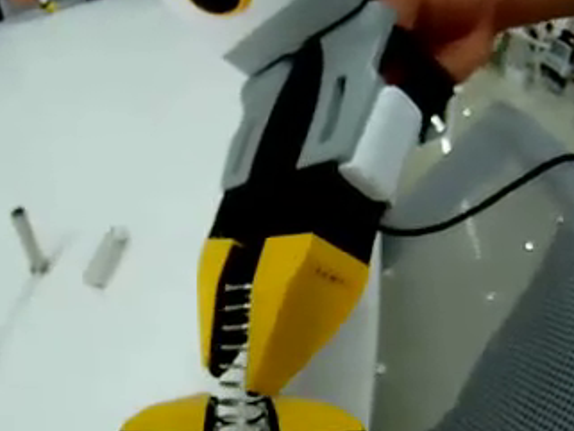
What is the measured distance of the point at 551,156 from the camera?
0.22 metres

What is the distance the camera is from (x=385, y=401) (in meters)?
0.22

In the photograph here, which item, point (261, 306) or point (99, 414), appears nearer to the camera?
point (261, 306)

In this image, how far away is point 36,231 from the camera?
266 millimetres

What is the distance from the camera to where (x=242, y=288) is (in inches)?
5.19

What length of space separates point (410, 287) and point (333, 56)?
21.4cm

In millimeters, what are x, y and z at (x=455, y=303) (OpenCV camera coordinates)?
(124, 62, 253)

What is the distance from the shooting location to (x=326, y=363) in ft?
0.75

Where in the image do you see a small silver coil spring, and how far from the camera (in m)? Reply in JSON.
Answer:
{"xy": [227, 328], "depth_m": 0.128}

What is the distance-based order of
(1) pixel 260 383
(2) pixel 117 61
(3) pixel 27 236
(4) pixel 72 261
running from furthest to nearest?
(2) pixel 117 61, (4) pixel 72 261, (3) pixel 27 236, (1) pixel 260 383

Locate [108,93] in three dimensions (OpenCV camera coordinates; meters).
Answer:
(-0.249, -0.176, 0.477)

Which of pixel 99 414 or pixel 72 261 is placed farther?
pixel 72 261

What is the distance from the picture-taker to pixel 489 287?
0.777 ft

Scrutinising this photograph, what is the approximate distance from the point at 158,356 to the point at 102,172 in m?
0.21

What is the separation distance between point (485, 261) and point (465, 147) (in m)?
0.10

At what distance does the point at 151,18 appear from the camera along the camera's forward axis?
871 millimetres

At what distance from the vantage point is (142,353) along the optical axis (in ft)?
0.69
